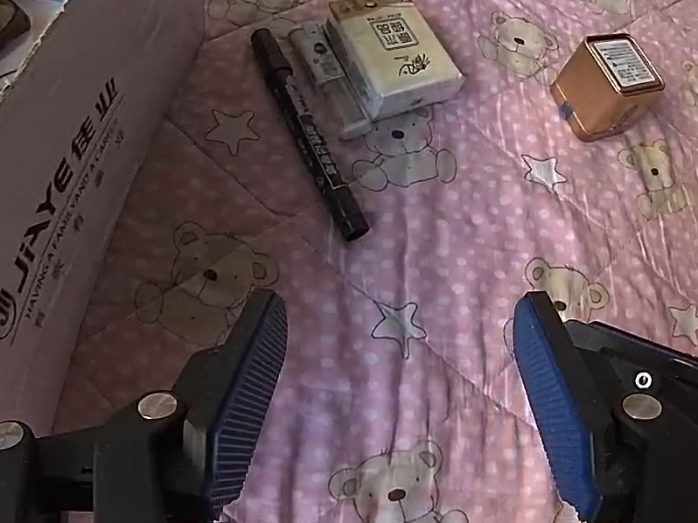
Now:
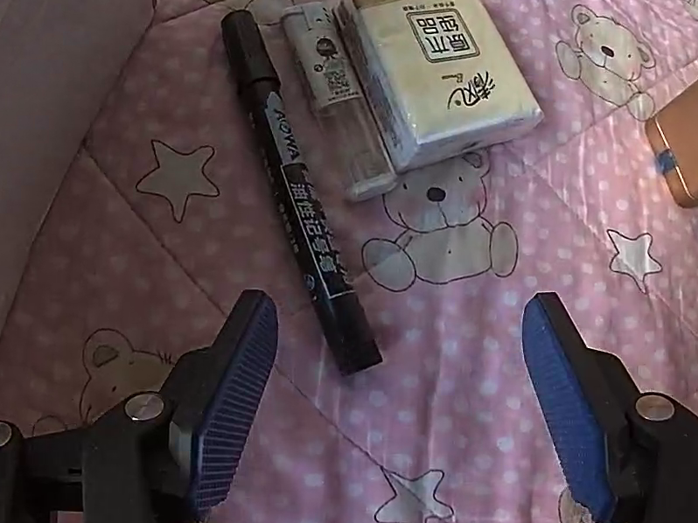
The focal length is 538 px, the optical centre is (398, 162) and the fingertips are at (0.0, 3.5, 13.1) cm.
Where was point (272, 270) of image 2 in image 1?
[296, 179]
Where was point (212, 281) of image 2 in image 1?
[258, 188]
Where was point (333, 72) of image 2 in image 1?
[326, 62]
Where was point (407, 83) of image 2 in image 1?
[372, 64]
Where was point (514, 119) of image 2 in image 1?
[444, 81]
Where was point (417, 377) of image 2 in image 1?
[393, 241]
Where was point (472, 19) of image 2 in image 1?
[413, 23]
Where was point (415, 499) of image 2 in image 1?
[398, 323]
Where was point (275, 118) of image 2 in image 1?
[292, 91]
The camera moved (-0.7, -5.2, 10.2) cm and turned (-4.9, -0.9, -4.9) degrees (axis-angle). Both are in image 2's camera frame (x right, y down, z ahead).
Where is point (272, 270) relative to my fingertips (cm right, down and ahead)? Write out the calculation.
Match in image 1: (296, 179)
Lens distortion: small
Corrected for the turn = (296, 179) rotated by (4.9, 0.9, 4.9) degrees = (305, 125)
Parallax in y = 125 − 270 = -145 px
Pixels from centre = 125 − 162 = -37 px
Depth = (focal length × move down − pixels from centre × move ahead) / parallax = (538 × (-5.2) − (-37) × 10.2) / (-145) = (-2797.6 − (-377.4)) / (-145) = -2420.2 / (-145) = 16.7 cm
Right of the camera ≈ -4.0 cm
Down from the camera ≈ 3.5 cm
From the fingertips = (right, down, depth) − fingertips = (-4.0, 3.5, 16.7) − (0.0, 3.5, 13.1) = (-4.0, 0.0, 3.6) cm
Between the fingers? no
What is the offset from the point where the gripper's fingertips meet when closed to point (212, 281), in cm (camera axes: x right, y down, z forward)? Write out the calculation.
Match in image 1: (258, 188)
Lens distortion: small
Corrected for the turn = (258, 188) rotated by (4.9, 0.9, 4.9) degrees = (267, 130)
Parallax in y = 130 − 281 = -151 px
Pixels from centre = 130 − 162 = -32 px
Depth = (focal length × move down − pixels from centre × move ahead) / parallax = (538 × (-5.2) − (-32) × 10.2) / (-151) = (-2797.6 − (-326.4)) / (-151) = -2471.2 / (-151) = 16.4 cm
Right of the camera ≈ -6.0 cm
Down from the camera ≈ 3.8 cm
From the fingertips = (right, down, depth) − fingertips = (-6.0, 3.8, 16.4) − (0.0, 3.5, 13.1) = (-6.0, 0.3, 3.3) cm
Between the fingers? no
